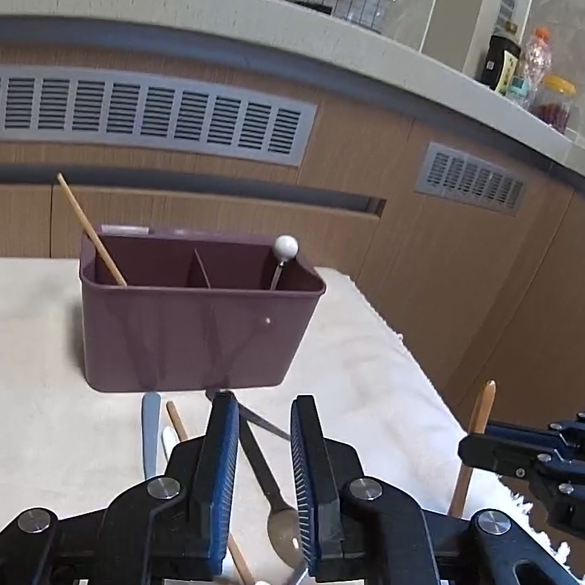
Stitching this image onto the left end of a panorama, would the purple divided caddy sit nearer the stitch line than the far edge? Answer: no
Which side, right or left, should the arm veer to avoid clipping the purple divided caddy? Answer: right
